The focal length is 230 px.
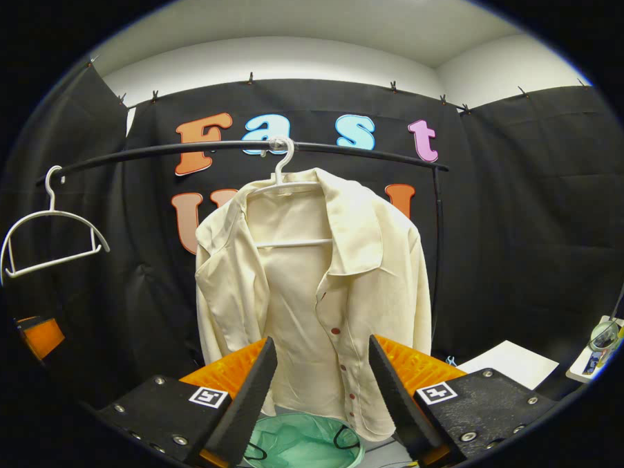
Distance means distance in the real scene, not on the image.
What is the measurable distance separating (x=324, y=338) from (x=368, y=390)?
0.462ft

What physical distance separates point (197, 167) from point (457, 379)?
1.070 metres

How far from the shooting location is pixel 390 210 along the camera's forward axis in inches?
10.81

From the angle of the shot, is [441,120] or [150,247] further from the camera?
[441,120]

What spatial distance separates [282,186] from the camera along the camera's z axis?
34.0 centimetres

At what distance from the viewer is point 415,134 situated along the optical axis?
0.986 metres

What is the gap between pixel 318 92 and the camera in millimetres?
924

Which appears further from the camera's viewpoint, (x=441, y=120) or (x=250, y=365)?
(x=441, y=120)

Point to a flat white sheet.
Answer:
(507, 365)

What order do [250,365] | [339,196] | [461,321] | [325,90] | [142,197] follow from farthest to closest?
[461,321], [325,90], [142,197], [339,196], [250,365]

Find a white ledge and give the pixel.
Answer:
[581,366]

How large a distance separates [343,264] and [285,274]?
12.8 centimetres

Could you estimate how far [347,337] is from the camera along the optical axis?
0.324 meters

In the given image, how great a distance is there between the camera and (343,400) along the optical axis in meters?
0.375

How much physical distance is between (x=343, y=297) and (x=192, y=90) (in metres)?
1.327

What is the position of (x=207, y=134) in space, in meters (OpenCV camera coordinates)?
(-0.500, -0.537, 0.860)

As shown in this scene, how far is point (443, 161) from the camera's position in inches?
40.24

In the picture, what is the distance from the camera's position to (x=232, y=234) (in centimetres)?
35.8

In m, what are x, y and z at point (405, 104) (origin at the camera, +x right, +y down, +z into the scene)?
(0.534, -0.863, 0.980)
